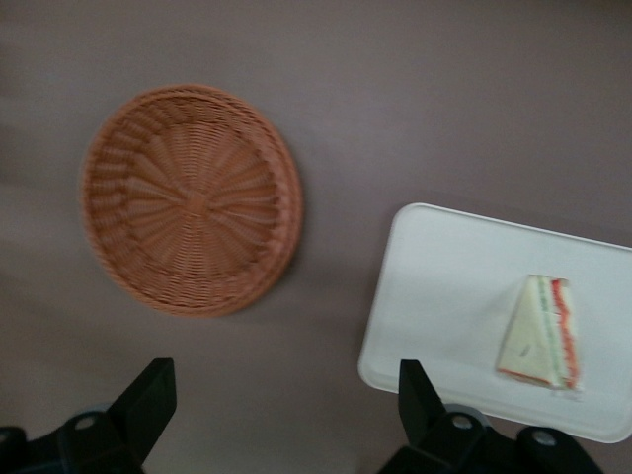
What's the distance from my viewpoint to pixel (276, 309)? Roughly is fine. 54 centimeters
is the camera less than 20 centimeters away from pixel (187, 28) no
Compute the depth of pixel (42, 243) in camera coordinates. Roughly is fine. 56 centimeters
